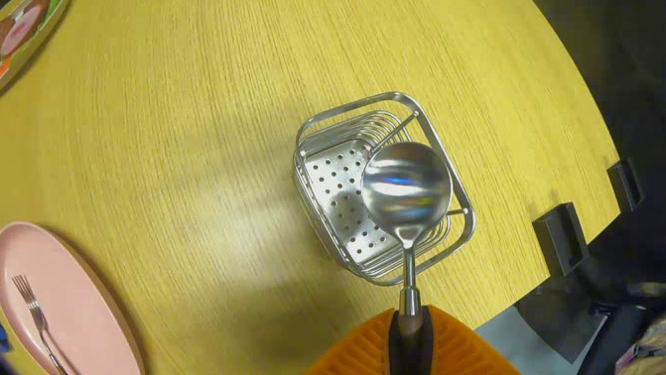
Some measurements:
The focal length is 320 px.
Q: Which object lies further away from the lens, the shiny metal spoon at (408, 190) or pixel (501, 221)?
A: Pixel (501, 221)
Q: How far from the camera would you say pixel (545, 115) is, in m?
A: About 0.327 meters
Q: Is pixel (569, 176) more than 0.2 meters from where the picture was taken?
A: Yes
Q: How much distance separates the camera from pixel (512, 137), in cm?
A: About 30.9 centimeters
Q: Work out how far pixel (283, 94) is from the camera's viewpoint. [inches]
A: About 10.9 inches
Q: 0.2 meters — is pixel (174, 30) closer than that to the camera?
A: No
